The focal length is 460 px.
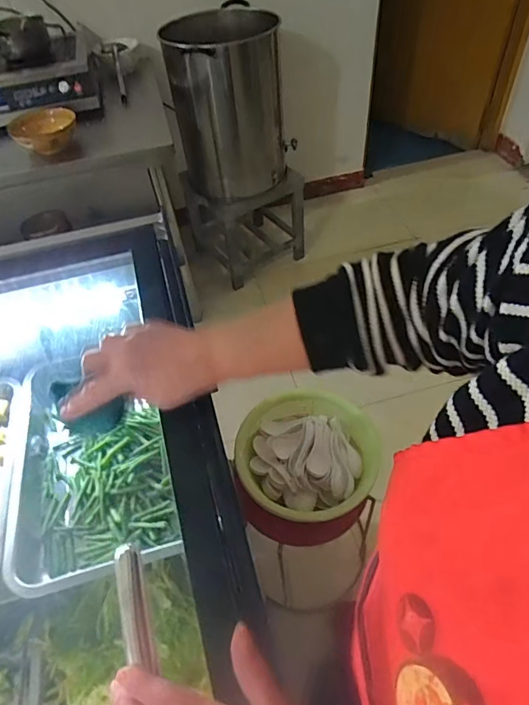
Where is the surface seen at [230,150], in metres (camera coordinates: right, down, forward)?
(-0.120, -0.712, 1.583)

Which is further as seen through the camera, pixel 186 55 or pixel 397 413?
pixel 186 55

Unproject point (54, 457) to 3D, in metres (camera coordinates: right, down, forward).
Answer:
(-0.303, 0.150, 0.659)

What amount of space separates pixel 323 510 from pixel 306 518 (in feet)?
0.110

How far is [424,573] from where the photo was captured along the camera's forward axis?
23.6 centimetres

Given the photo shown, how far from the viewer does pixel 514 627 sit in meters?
0.192

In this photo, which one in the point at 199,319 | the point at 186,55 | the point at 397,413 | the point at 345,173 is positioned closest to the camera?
the point at 397,413

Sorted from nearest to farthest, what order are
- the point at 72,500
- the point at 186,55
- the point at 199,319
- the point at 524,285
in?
the point at 524,285 < the point at 72,500 < the point at 186,55 < the point at 199,319

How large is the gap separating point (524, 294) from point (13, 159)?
136.6cm

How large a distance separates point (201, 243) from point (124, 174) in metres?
0.756

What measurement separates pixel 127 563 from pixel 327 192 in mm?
2309

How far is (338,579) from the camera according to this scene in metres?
1.301

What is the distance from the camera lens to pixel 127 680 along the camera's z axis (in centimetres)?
35.1

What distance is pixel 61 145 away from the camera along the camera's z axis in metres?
1.213

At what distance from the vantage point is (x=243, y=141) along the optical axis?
1.594 meters

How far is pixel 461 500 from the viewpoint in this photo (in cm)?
22.8

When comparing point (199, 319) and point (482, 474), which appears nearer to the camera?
point (482, 474)

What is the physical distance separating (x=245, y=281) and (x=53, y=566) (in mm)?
1580

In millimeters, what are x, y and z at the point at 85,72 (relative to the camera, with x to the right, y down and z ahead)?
(-507, -794, 1269)

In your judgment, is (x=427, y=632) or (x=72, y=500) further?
(x=72, y=500)

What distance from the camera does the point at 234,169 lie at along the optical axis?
5.417 ft

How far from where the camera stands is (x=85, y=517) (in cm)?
59.2

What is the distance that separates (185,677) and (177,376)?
331mm
